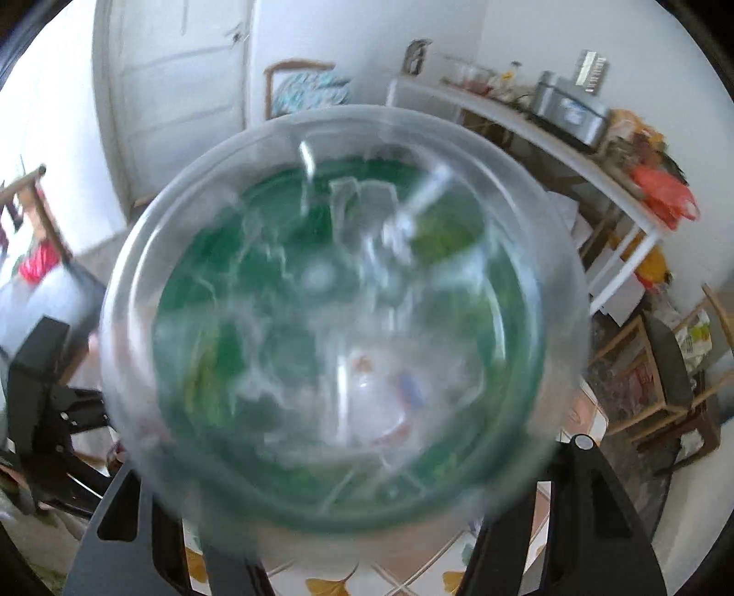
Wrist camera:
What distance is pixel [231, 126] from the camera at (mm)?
1309 mm
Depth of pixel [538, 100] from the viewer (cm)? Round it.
58 cm
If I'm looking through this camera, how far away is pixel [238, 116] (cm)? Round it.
129 cm
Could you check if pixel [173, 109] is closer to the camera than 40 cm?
no
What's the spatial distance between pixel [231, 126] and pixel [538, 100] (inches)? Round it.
62 in
